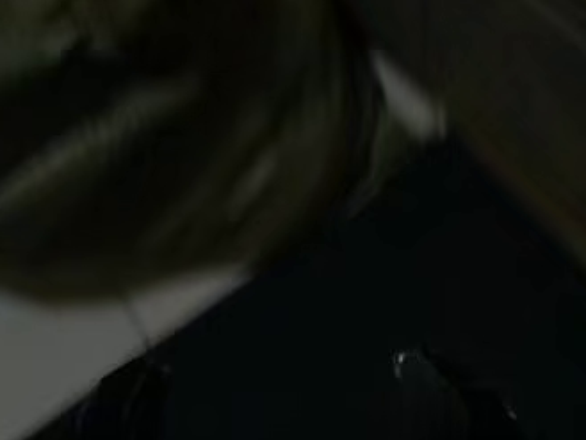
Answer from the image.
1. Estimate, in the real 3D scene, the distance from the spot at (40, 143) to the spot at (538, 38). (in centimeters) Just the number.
36.3
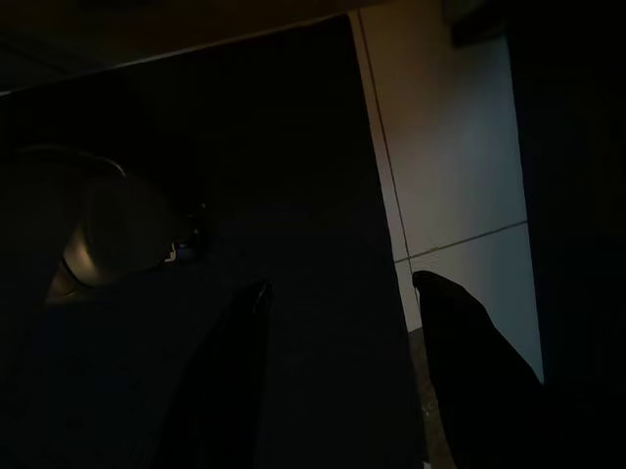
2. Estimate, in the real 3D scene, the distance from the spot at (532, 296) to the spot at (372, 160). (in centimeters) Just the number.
45.5
